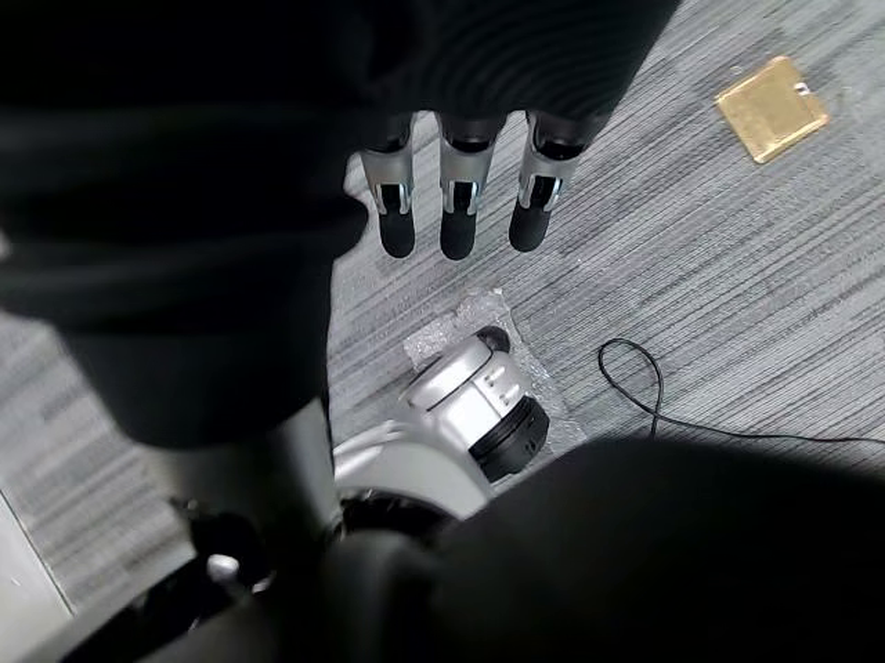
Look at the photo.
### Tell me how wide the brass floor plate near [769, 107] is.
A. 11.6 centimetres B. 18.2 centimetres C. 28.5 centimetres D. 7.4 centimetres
A. 11.6 centimetres

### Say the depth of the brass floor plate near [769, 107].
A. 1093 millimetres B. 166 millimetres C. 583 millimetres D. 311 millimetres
C. 583 millimetres

